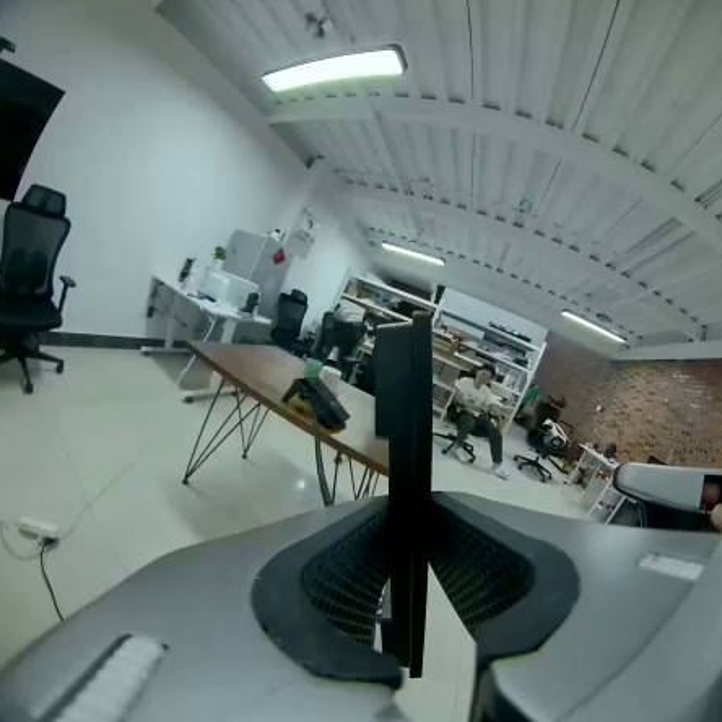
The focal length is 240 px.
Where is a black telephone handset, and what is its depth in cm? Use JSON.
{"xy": [332, 417], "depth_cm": 66.1}
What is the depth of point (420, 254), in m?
3.51
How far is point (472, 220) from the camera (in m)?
2.49
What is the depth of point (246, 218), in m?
2.10
